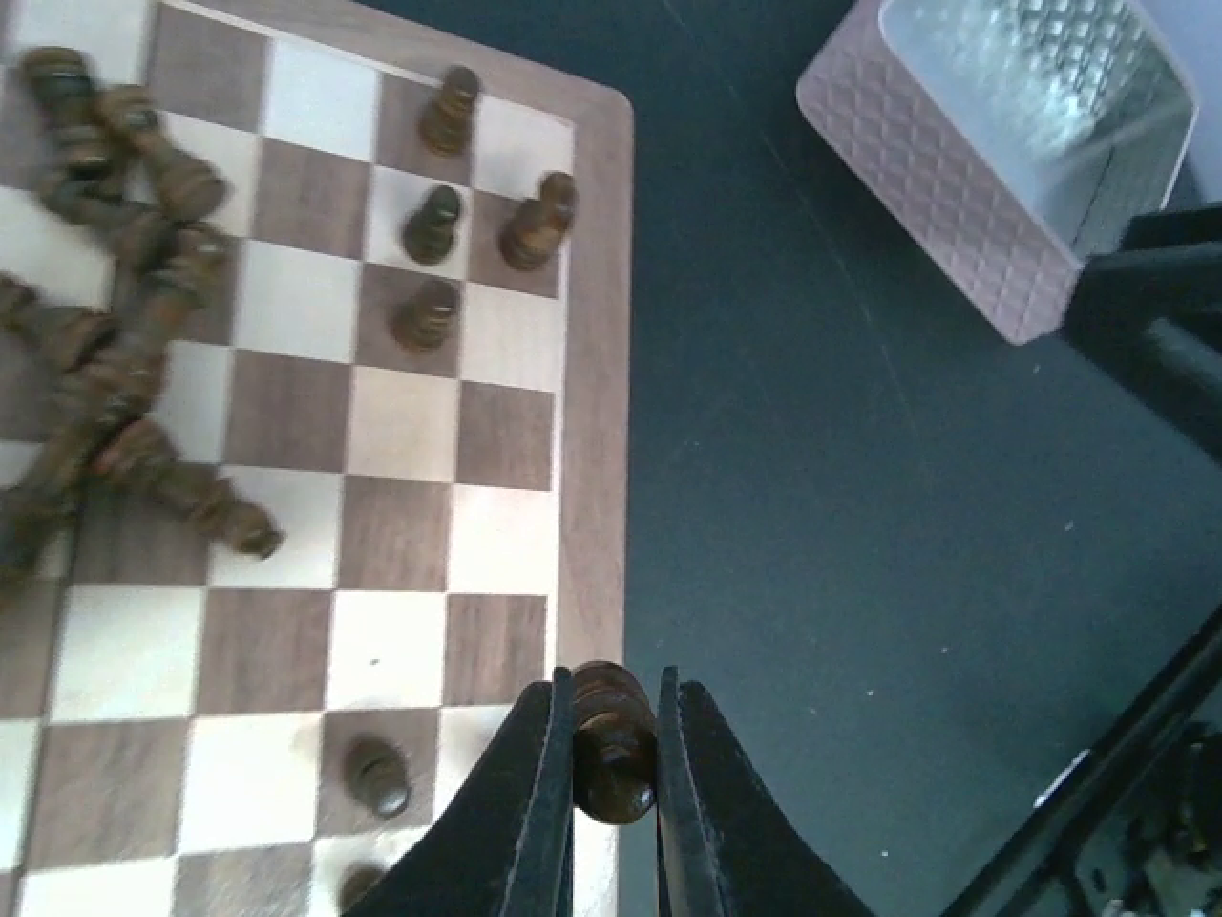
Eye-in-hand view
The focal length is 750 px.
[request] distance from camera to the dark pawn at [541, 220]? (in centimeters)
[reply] 20.5cm
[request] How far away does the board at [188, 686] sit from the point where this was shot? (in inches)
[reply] 7.0in
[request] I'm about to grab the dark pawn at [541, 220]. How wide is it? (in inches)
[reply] 0.6in
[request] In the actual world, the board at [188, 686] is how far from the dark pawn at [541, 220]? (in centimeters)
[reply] 14.8cm
